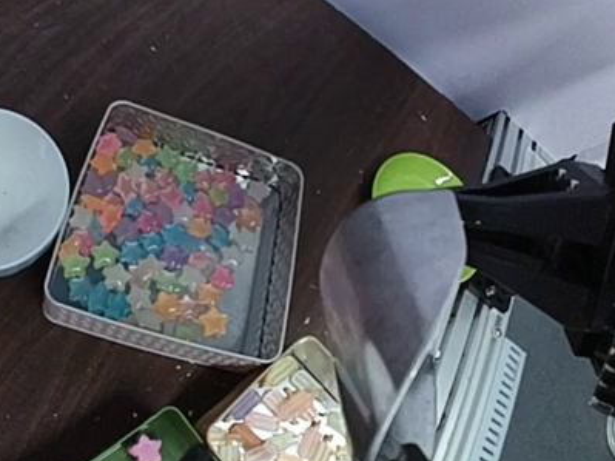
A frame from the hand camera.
Euclidean the tin near (293, 423)–point (253, 54): 37.0 cm
Euclidean point (429, 222)–point (185, 295): 29.3 cm
Euclidean point (487, 185)–point (53, 136): 34.3 cm
Euclidean point (416, 113)–point (94, 202): 40.6 cm
